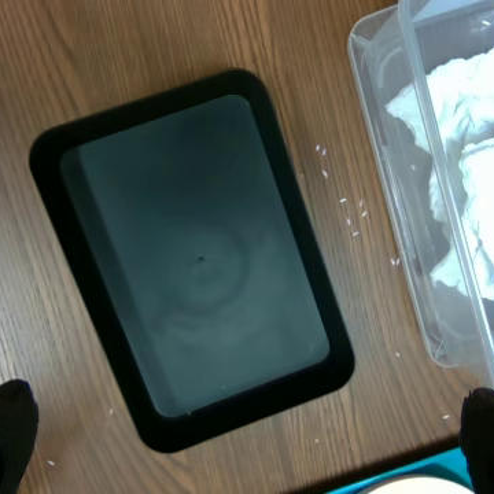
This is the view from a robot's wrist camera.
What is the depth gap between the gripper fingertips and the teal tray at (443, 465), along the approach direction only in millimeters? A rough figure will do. About 222 millimetres.
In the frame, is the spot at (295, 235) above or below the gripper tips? Above.
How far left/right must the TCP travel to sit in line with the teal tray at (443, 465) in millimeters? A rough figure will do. Right: 187 millimetres.
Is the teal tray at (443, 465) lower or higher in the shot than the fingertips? Lower.
